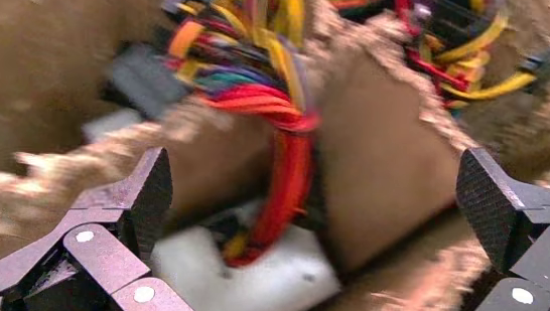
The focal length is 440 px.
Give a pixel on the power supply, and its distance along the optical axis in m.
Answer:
(248, 279), 0.244 m

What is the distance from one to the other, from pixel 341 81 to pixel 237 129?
0.179 ft

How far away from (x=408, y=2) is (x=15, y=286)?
17.2cm

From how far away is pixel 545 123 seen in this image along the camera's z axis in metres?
0.207

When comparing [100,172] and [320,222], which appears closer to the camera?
[100,172]

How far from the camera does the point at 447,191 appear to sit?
0.182 meters

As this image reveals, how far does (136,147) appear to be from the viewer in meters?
0.171

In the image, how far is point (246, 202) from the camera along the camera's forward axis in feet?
0.847

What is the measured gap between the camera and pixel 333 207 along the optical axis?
0.778ft

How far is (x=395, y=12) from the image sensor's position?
19.4cm

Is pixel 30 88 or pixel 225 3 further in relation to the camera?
pixel 30 88

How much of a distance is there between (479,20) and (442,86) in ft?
0.110

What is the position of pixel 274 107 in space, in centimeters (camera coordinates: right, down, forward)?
(0.0, -1.9, 16.8)

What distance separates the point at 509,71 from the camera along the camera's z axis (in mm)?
211

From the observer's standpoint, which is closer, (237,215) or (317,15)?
(317,15)

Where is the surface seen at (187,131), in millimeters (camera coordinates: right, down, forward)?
(-34, -10, 174)

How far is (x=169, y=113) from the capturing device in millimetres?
172

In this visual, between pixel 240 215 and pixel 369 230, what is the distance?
2.92 inches
